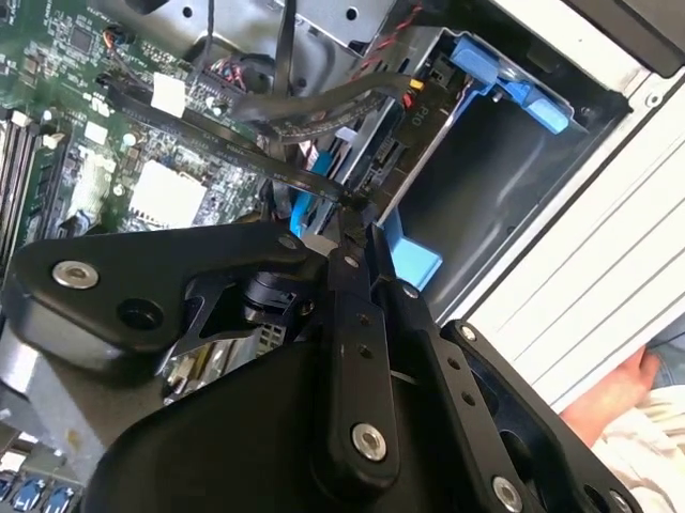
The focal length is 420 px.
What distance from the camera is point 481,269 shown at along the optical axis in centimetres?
18.1

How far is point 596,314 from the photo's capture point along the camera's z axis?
0.391 metres

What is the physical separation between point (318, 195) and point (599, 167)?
0.101m

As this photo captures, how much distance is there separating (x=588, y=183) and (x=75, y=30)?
0.298 metres

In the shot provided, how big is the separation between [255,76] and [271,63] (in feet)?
0.048

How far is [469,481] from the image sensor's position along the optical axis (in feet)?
0.214

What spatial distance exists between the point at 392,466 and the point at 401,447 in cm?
1.3

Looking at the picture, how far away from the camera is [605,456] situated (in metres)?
0.577

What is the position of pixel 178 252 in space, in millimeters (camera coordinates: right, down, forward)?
(-33, -1, 85)

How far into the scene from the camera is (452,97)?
0.150 m

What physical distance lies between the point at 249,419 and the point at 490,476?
0.039 m

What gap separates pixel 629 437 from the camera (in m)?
0.584

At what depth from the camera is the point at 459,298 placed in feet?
0.603

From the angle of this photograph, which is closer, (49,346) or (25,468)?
(49,346)

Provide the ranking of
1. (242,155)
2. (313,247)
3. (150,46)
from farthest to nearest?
1. (150,46)
2. (242,155)
3. (313,247)

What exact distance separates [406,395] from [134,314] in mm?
54

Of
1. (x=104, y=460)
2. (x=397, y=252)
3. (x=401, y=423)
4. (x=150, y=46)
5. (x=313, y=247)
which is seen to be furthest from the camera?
(x=150, y=46)

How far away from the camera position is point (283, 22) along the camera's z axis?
0.184 m

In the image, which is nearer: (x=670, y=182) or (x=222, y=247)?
(x=222, y=247)

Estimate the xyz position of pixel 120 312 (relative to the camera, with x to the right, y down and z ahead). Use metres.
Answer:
(-0.036, 0.009, 0.068)

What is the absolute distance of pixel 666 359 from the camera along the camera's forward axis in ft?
1.922

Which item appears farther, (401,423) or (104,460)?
(401,423)

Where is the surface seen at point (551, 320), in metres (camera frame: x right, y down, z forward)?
(0.196, 0.060, 0.393)
